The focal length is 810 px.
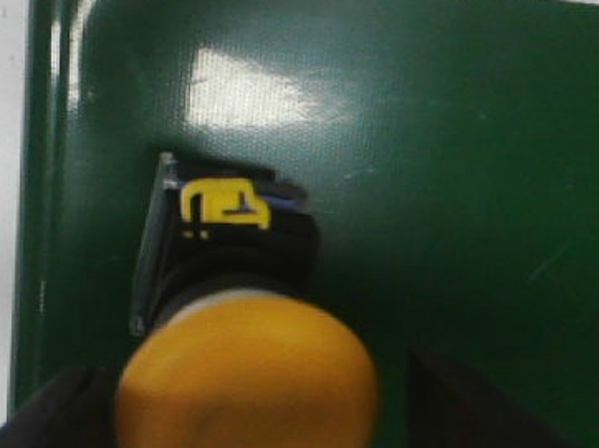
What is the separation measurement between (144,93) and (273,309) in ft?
0.263

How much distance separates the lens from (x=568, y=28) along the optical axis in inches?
7.56

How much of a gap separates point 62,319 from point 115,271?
0.017 meters

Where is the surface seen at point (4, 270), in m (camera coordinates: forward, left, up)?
(0.248, 0.091, -0.014)

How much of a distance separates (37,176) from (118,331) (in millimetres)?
41

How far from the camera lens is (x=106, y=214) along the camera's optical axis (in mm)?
184

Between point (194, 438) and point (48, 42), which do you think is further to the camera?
point (48, 42)

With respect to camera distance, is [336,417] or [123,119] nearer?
[336,417]

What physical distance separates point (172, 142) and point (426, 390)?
0.095 m

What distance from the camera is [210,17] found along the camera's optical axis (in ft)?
0.585

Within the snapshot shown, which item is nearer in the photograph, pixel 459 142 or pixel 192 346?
pixel 192 346

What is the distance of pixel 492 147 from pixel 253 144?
0.057m

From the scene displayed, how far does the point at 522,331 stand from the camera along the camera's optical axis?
20.7 centimetres

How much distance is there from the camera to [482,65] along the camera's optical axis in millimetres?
191

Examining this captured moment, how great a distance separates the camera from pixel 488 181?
197mm

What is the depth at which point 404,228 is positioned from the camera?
7.73 inches

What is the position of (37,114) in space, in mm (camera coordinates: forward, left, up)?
(181, 59, 24)

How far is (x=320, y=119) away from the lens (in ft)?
0.615

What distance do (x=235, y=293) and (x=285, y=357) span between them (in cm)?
1.5

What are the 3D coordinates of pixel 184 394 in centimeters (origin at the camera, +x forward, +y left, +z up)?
(11.0, 1.6, -2.3)

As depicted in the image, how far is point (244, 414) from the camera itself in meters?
0.112
